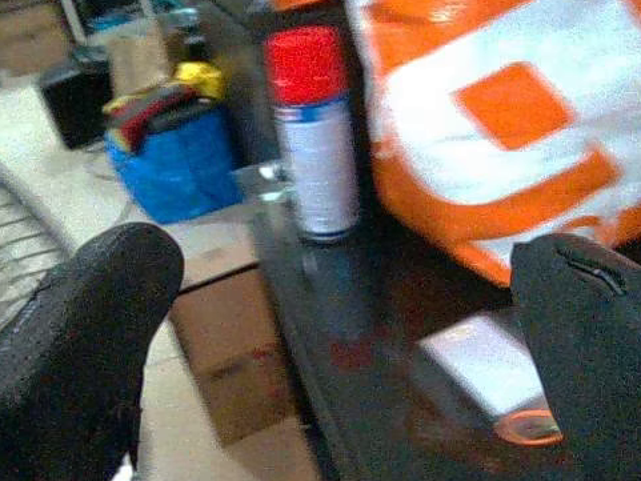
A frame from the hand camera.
How far is the surface at (115, 428) from where the picture was taken? Answer: Its depth is about 0.074 m.
Between the white tag at (496, 377) and the surface at (357, 189), how far is it? Answer: Around 0.223 m.
Is the camera more than 0.2 m away from the white tag at (496, 377)? (yes/no) Answer: Yes
What distance separates the surface at (559, 84) from the camera? Answer: The camera is 0.353 m from the surface at (559, 84).
Which sits in front relative to the camera, the surface at (292, 152) or the surface at (93, 411)? Answer: Should be the surface at (93, 411).
At what distance from the camera does the surface at (477, 295) appear? Answer: The camera is 0.448 m from the surface at (477, 295).
